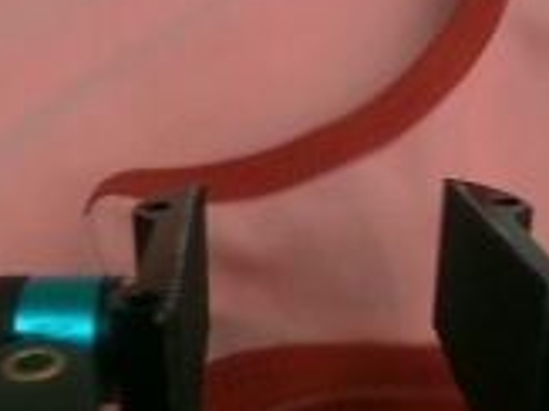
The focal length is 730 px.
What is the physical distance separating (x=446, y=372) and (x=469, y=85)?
0.238 ft

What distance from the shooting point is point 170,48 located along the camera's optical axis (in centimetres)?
17.1

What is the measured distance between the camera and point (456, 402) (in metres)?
0.12

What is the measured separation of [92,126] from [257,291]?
0.178ft

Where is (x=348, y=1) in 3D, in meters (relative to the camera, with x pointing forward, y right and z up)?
(0.180, 0.018, 0.049)

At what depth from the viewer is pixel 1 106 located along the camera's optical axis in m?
0.16

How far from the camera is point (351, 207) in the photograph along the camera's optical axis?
5.74 inches

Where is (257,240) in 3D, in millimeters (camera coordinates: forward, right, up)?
(140, -3, -7)

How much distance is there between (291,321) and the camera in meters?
0.13

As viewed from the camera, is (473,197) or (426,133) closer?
(473,197)

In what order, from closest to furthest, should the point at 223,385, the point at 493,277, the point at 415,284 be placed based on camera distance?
the point at 493,277 → the point at 223,385 → the point at 415,284

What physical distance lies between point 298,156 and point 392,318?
4.0cm

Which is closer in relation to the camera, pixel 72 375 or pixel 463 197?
pixel 72 375

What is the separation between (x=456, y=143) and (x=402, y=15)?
40 mm

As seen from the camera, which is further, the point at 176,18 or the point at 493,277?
the point at 176,18

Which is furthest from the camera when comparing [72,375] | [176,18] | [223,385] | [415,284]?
[176,18]

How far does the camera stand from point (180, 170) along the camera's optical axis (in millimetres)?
151

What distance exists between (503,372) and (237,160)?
0.08 meters

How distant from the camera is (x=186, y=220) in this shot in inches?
3.63

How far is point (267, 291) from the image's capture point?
13.4cm

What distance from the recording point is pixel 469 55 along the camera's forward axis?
16.8 centimetres

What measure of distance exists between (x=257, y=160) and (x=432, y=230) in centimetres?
3.8

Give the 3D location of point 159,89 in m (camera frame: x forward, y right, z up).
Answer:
(0.164, -0.026, 0.026)
